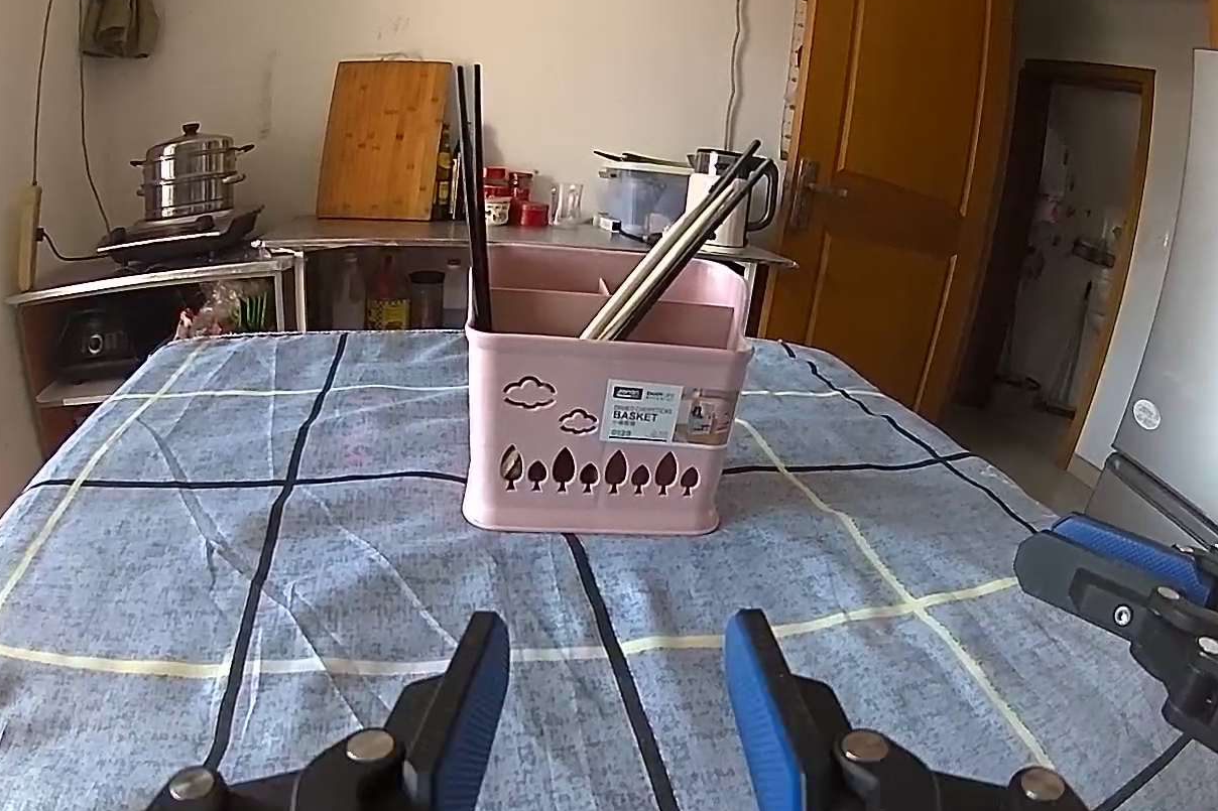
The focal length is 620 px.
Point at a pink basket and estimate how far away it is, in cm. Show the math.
Location: (585, 435)
Edges: (468, 386), (737, 397)
Size in pixels = √((737 − 468)² + (397 − 386)²) = 269 px
True size ≈ 13.7 cm
Distance from the camera = focal length × true size ÷ size in pixels = 620 × 13.7 ÷ 269 = 31.6 cm
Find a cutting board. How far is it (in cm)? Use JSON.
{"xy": [383, 126], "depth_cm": 131.5}
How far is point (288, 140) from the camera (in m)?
1.295
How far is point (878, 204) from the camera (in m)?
1.457
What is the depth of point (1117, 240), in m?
2.678
